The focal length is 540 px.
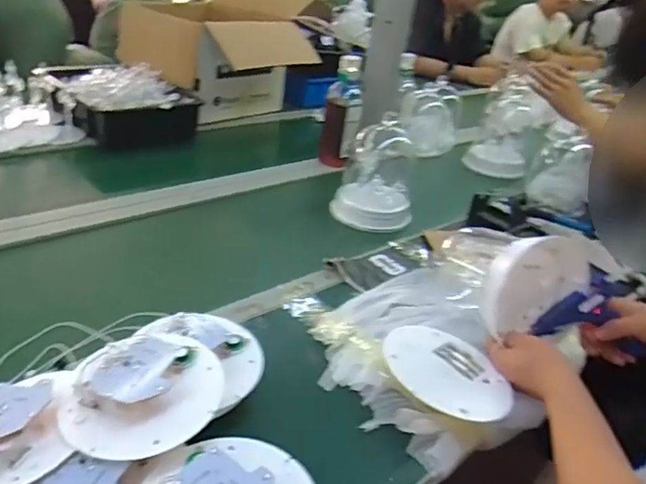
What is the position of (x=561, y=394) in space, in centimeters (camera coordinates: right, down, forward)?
(24.2, 15.5, 57.2)

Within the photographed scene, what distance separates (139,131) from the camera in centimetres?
118.4

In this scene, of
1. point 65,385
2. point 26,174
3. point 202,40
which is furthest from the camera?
point 202,40

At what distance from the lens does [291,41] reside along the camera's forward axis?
134.2 cm

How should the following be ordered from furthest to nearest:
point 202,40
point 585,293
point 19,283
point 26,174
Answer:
point 202,40 > point 26,174 > point 19,283 > point 585,293

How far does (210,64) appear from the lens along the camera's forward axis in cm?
128.2

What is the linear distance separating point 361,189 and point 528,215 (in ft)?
1.007

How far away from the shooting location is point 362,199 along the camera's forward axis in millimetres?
1020

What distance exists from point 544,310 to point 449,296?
0.124 m

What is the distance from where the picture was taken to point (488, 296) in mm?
663

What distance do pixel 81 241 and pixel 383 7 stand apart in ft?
2.603

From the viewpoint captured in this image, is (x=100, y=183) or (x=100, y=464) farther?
(x=100, y=183)

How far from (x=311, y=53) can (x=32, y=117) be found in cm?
70.2

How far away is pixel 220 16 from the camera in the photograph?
58.99 inches

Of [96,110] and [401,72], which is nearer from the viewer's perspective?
[96,110]

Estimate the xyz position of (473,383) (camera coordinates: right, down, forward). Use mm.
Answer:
(172, 162, 635)

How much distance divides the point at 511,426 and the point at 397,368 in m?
0.142

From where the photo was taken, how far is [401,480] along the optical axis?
539 millimetres

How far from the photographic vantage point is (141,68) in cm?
133.6

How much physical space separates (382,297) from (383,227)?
0.971ft

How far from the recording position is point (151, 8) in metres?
1.333

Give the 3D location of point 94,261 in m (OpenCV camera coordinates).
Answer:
(-0.470, 0.041, 1.084)

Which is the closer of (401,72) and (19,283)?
(19,283)
